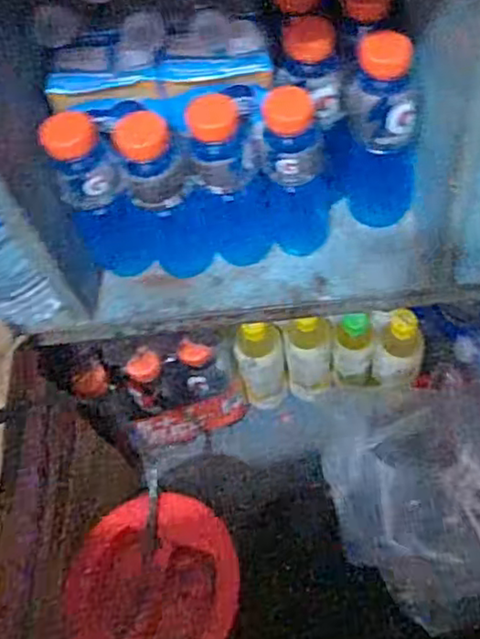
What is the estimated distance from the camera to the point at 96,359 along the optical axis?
785 millimetres

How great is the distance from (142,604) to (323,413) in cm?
24.9

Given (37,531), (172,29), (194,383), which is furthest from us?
(194,383)

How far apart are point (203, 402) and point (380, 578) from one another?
33.3 centimetres

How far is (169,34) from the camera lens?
1.633ft

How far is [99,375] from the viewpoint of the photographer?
793mm

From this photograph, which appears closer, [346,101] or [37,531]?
[346,101]

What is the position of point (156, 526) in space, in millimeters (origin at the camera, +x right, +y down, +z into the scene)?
(-76, 190, 687)

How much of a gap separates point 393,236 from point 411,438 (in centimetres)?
19.3

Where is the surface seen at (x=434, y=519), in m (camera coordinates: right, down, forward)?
(0.172, 0.168, 0.596)

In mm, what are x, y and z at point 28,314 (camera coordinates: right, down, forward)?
(-193, -11, 632)

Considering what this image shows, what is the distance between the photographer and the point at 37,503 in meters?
0.64

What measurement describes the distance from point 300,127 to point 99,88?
169mm

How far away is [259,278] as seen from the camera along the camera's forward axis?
62.4 cm

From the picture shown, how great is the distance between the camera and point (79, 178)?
52.7 centimetres

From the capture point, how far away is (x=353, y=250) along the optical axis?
24.80 inches

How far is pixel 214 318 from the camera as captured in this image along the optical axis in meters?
0.63

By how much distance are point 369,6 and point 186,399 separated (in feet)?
1.71

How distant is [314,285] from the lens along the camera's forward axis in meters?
0.62

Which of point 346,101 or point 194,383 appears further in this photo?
point 194,383

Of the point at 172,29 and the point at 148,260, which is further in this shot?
the point at 148,260

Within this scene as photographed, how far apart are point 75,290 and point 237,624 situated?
32.4cm

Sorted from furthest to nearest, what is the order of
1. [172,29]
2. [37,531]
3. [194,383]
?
[194,383]
[37,531]
[172,29]
